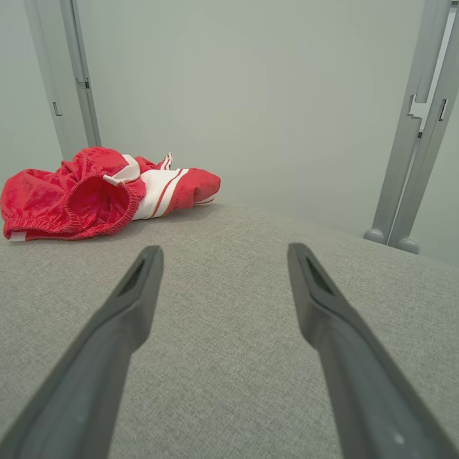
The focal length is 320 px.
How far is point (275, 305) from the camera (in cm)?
27.1
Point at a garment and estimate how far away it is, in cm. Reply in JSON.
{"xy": [92, 194], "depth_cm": 39.0}
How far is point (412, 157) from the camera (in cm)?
57.1
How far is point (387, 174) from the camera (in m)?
0.61
